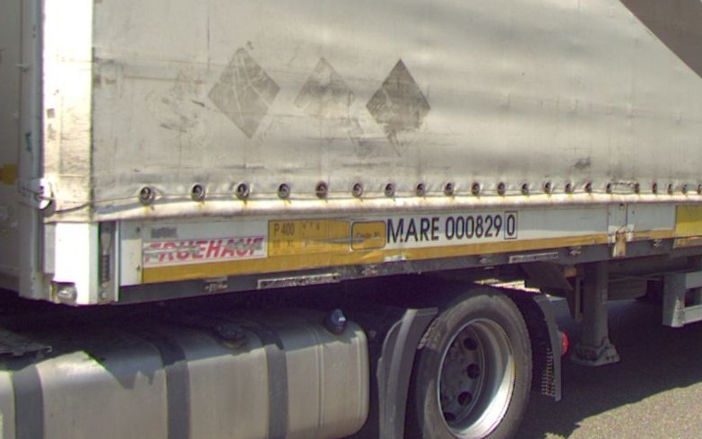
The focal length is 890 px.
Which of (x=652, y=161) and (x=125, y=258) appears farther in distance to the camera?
(x=652, y=161)

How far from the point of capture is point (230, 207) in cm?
336

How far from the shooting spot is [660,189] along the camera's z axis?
5.54 m

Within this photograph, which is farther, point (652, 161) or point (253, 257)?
point (652, 161)

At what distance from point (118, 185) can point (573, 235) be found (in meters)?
2.75

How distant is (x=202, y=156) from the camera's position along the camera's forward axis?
330 centimetres

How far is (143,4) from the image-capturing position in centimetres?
310

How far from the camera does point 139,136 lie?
309cm

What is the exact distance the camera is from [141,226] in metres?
3.14

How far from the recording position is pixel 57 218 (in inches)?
133

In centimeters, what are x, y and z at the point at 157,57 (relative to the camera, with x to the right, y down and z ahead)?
(-69, -55, 314)

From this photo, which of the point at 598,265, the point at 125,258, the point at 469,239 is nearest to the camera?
the point at 125,258

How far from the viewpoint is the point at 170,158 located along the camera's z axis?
10.5ft

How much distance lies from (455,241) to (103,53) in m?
1.90

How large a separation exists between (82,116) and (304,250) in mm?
1001

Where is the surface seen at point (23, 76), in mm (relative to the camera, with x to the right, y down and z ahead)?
(-1101, -463, 2983)

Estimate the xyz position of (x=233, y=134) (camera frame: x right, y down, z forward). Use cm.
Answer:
(-45, -31, 338)

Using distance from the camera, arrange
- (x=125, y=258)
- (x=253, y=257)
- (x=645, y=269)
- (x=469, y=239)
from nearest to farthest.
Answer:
(x=125, y=258)
(x=253, y=257)
(x=469, y=239)
(x=645, y=269)

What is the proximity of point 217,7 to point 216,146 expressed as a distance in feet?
1.65

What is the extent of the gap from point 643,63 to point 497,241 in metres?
1.73

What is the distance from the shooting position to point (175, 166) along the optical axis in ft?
10.5

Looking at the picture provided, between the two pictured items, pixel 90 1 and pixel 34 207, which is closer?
pixel 90 1

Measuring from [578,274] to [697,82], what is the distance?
1464 mm
